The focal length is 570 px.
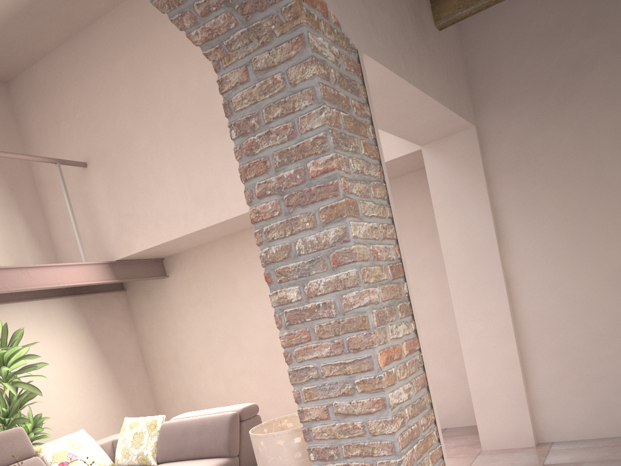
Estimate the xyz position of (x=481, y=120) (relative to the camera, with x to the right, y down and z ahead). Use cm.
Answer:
(115, -73, 414)

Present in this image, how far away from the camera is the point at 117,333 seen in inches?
257

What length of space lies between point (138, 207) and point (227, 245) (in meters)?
0.92

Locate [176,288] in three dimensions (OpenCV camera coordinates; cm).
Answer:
(-147, 60, 642)

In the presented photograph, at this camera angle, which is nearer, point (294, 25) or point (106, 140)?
point (294, 25)

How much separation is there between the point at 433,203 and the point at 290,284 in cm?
229

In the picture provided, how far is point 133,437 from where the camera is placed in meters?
4.55

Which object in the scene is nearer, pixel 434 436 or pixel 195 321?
pixel 434 436

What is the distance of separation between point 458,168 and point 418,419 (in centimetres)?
235

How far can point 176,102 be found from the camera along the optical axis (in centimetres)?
546

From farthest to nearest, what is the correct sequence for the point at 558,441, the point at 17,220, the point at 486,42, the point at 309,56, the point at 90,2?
the point at 17,220 → the point at 90,2 → the point at 486,42 → the point at 558,441 → the point at 309,56

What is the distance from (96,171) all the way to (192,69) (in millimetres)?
1471

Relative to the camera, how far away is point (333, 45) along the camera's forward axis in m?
2.31

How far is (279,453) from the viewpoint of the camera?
2.26 metres

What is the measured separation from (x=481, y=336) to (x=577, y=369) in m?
0.68

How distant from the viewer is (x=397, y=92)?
308 centimetres

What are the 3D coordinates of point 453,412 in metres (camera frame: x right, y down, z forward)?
(1.28, 1.56, 4.85)

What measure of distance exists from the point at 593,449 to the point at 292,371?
2484 millimetres

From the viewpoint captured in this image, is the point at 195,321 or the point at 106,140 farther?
the point at 195,321

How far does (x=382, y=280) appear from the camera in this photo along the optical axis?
2171 millimetres

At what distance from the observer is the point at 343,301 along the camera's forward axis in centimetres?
205

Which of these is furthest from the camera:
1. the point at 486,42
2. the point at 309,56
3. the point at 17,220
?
the point at 17,220

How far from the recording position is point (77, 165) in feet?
19.5
